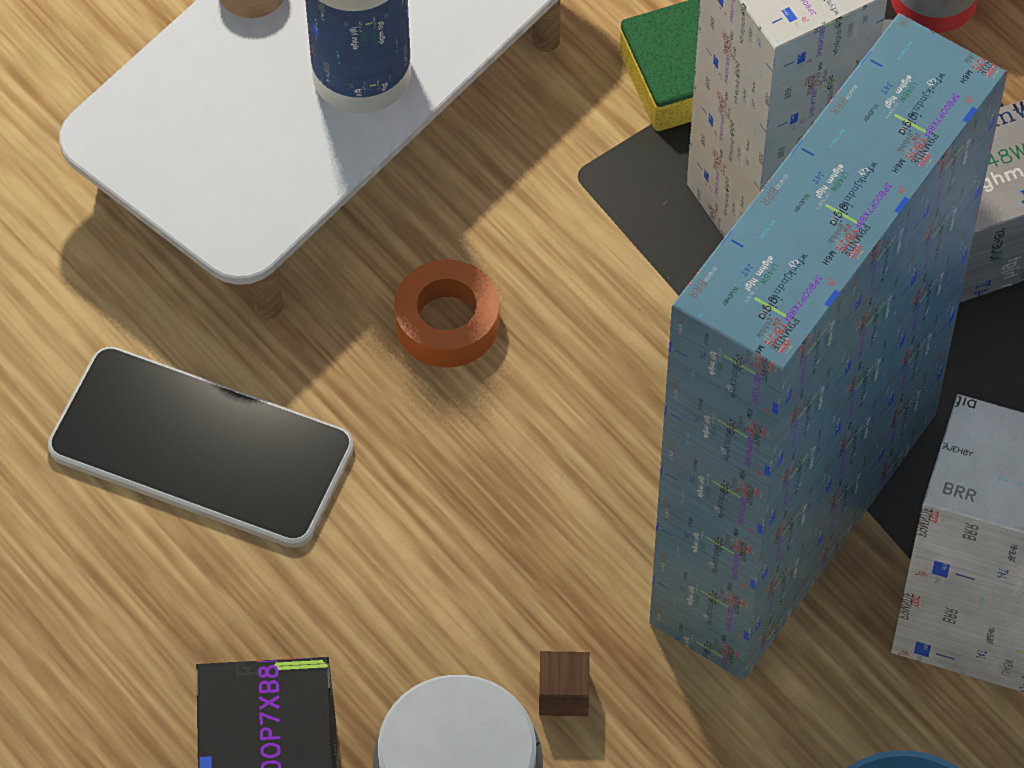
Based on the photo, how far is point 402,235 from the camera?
1.92 metres

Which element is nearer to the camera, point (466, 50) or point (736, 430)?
point (736, 430)

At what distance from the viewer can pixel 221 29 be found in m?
1.90

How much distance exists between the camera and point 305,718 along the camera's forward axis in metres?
1.69

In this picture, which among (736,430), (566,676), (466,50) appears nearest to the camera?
(736,430)

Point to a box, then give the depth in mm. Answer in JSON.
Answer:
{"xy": [817, 342], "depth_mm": 1535}

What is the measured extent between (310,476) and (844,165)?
0.40 m

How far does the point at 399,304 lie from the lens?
1.87 metres

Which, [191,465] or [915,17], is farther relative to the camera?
[915,17]

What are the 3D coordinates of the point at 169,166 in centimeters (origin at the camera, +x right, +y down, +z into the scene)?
(-18.1, -11.5, 186.0)

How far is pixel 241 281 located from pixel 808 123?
305 mm

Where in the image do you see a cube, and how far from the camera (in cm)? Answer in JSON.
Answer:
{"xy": [564, 683], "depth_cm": 175.8}

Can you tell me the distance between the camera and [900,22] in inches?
62.84

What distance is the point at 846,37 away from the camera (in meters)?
1.75

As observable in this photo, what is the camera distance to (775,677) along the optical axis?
1786 mm

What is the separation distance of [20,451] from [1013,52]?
598 mm

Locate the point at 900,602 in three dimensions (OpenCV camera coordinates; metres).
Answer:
(0.200, 0.112, 1.807)

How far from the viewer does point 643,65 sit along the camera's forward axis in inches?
76.18

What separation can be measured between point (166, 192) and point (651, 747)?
0.39 metres
